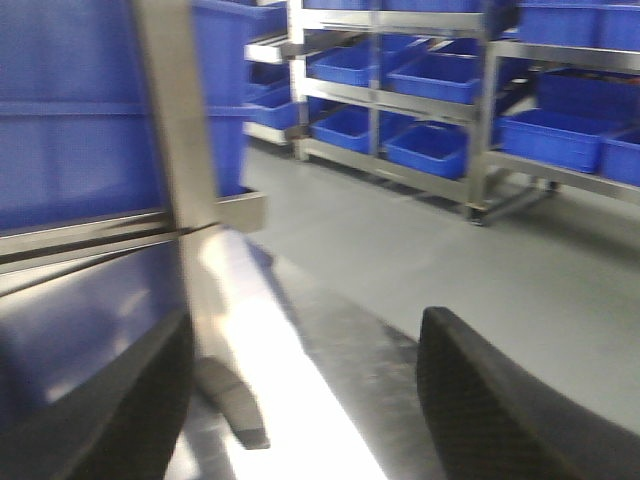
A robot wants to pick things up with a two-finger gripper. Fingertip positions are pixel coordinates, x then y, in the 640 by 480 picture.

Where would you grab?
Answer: [[182, 406], [267, 386]]

